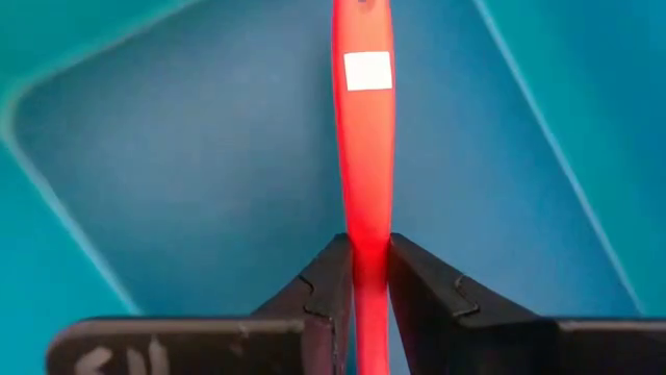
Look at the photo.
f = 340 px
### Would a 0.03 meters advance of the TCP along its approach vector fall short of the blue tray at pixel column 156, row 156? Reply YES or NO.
NO

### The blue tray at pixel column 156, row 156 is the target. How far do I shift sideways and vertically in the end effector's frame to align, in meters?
Left 0.071 meters; up 0.026 meters

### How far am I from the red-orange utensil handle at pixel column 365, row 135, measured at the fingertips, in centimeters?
3.9 centimeters

